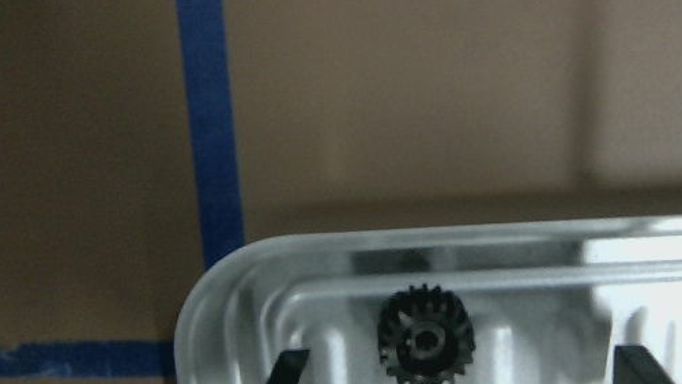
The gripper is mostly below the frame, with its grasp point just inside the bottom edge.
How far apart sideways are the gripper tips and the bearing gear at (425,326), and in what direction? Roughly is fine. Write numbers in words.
one centimetre left
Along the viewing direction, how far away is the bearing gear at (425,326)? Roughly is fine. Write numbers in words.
fourteen centimetres
